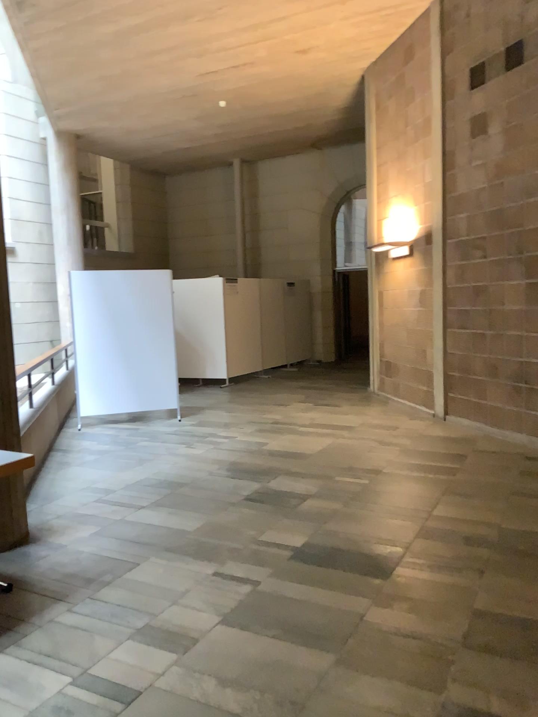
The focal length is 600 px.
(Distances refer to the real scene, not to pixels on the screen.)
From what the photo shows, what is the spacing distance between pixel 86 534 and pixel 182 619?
4.23 ft

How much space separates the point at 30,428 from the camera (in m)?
4.28

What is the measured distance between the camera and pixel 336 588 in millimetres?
3092

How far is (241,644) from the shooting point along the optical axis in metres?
2.61

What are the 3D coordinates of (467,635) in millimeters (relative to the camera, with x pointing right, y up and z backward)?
(873, -1234, -2629)

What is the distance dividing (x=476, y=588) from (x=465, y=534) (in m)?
0.67

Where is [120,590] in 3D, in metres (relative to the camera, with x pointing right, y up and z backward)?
(-0.79, -1.23, -3.13)

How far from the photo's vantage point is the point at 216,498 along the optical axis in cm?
448

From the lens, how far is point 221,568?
11.0 ft

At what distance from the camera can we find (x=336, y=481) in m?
4.78

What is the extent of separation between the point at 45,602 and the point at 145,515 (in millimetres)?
1194

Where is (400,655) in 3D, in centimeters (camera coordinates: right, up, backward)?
(55, -126, -251)

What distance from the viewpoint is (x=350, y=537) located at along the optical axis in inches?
146

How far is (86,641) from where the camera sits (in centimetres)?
267

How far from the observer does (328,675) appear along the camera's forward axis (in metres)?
2.39
